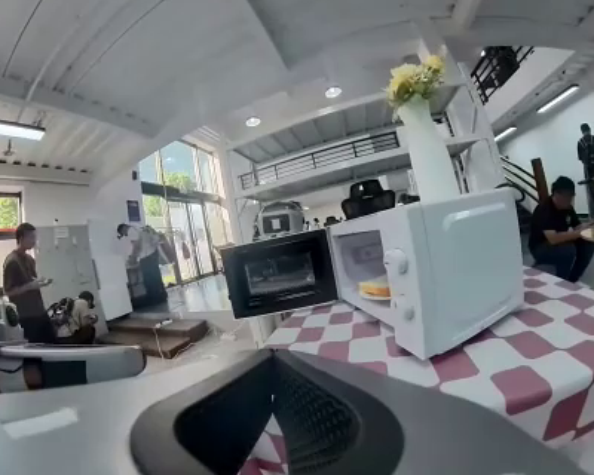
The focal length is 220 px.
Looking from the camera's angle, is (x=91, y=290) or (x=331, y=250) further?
(x=91, y=290)

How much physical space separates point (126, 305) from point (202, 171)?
4542 millimetres

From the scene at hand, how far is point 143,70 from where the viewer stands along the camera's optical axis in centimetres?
155.5

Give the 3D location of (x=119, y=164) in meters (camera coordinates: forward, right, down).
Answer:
(2.793, -2.730, -1.173)

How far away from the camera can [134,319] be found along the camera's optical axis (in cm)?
277.5

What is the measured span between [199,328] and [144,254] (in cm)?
217.2

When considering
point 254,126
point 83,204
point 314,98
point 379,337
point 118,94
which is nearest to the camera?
point 379,337

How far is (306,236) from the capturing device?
69.0cm

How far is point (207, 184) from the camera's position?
6340mm

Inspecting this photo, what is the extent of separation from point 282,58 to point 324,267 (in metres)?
2.293

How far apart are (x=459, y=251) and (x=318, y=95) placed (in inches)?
233.61

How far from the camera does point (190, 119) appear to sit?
2372mm

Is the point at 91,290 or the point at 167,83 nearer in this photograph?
the point at 167,83

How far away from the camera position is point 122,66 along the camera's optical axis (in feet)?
4.562

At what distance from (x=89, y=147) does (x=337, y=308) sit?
3.825 m

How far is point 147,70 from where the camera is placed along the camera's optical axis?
1580mm

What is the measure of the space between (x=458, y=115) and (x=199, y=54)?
235.3 centimetres

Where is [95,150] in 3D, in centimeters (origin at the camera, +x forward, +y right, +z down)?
(248.3, -297.2, -133.8)

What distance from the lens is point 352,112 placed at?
1.518 meters

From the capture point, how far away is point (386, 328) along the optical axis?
466 millimetres

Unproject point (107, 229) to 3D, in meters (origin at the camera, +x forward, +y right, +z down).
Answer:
(3.076, -3.220, -0.159)

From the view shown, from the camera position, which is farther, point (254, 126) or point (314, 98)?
point (254, 126)

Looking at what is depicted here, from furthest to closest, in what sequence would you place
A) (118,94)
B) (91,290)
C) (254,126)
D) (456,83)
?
(254,126)
(91,290)
(118,94)
(456,83)
